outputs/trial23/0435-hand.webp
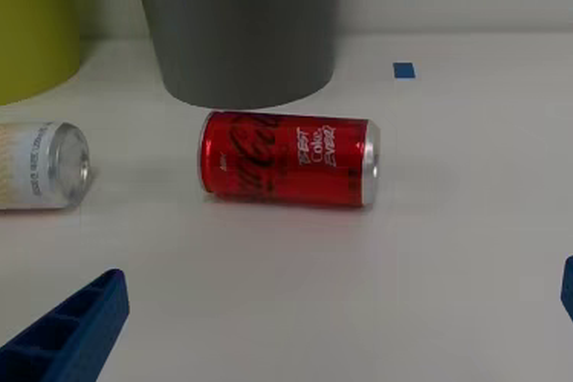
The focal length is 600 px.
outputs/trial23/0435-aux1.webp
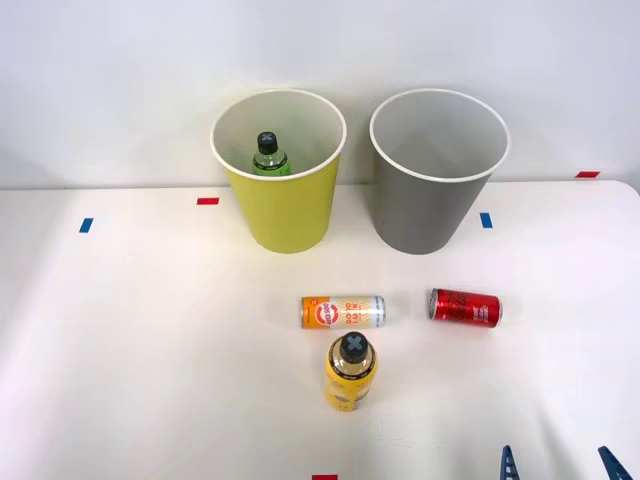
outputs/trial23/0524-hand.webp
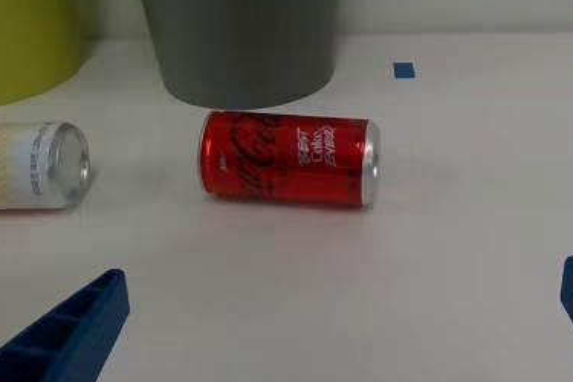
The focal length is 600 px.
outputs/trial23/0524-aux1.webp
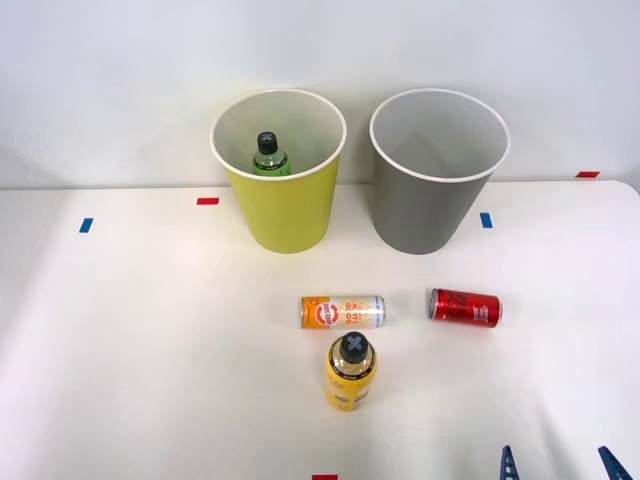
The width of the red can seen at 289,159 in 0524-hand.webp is 54 millimeters.
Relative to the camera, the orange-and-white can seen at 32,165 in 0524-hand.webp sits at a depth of 344 millimeters.
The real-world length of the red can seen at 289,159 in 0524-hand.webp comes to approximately 105 millimeters.
